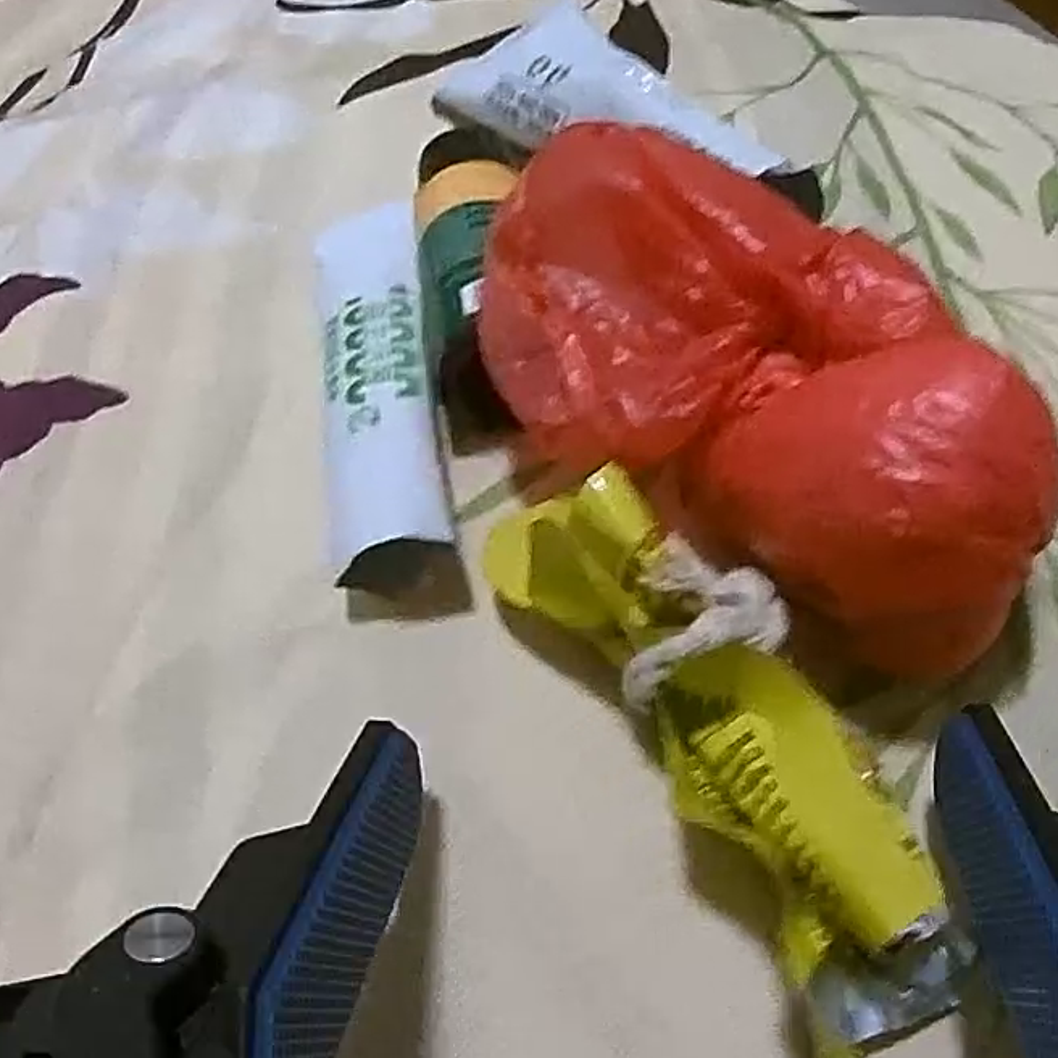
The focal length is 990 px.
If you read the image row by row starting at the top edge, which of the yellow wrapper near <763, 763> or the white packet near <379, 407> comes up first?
The white packet

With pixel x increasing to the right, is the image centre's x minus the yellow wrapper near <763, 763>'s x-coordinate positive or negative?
Negative

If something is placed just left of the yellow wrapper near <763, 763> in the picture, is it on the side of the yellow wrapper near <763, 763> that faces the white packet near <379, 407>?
Yes

